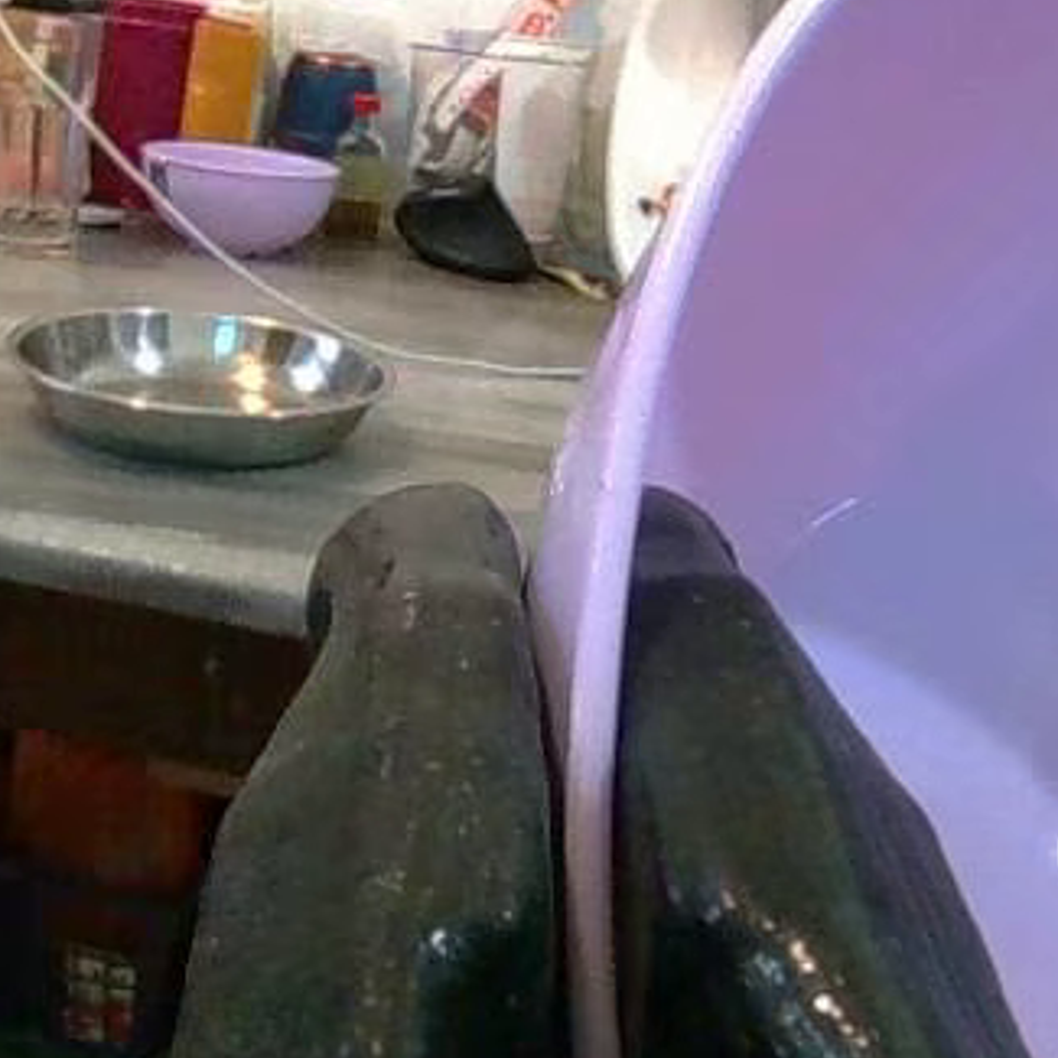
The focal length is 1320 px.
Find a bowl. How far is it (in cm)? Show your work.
Position in the image: (258, 196)
Opposite edges: (160, 191), (325, 209)
Size in the image = sqrt((325 - 160)^2 + (209 - 191)^2) = 166 px
Physical size ≈ 11.3 cm
Distance = focal length * physical size / size in the image = 1320 * 11.3 / 166 = 89.9 cm
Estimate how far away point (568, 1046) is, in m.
0.064
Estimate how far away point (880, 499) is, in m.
0.125
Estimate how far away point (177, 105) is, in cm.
101.1
